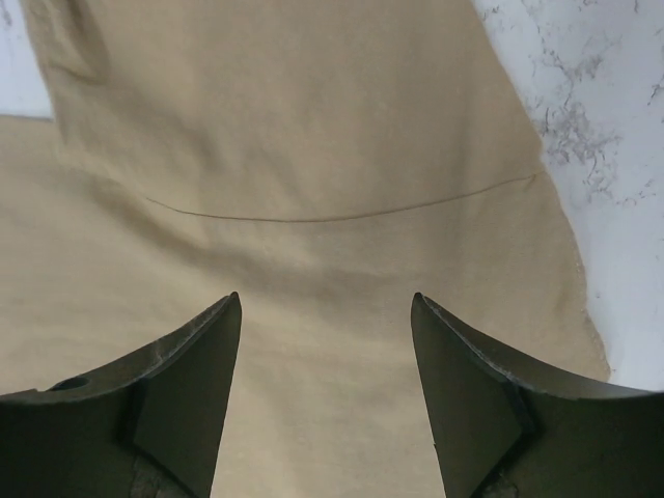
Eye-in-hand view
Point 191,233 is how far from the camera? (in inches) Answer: 8.0 inches
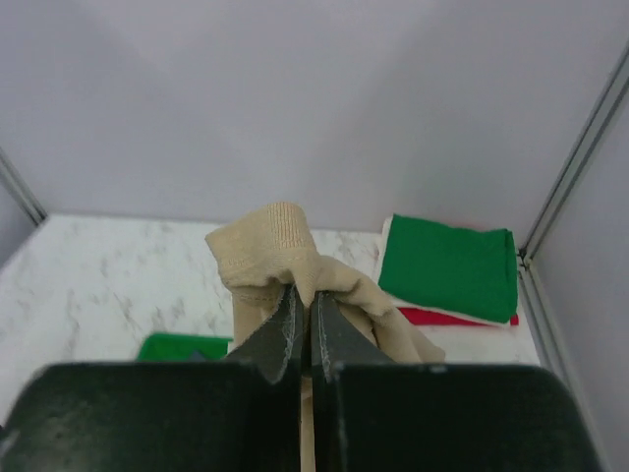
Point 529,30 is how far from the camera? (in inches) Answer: 22.1 inches
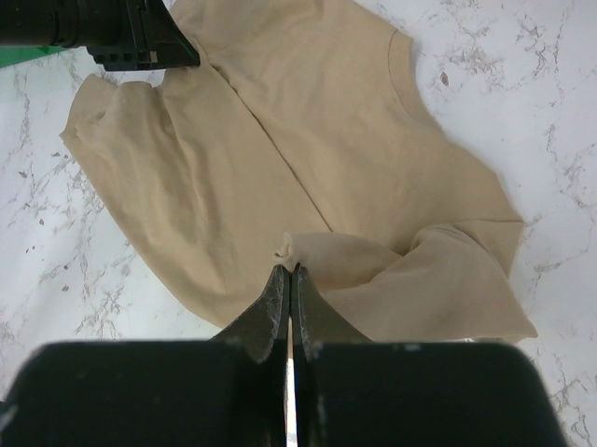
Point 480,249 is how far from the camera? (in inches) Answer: 10.3 inches
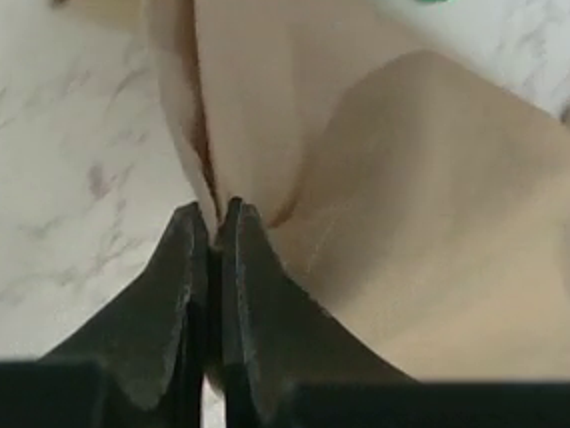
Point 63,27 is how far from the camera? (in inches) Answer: 13.7 inches
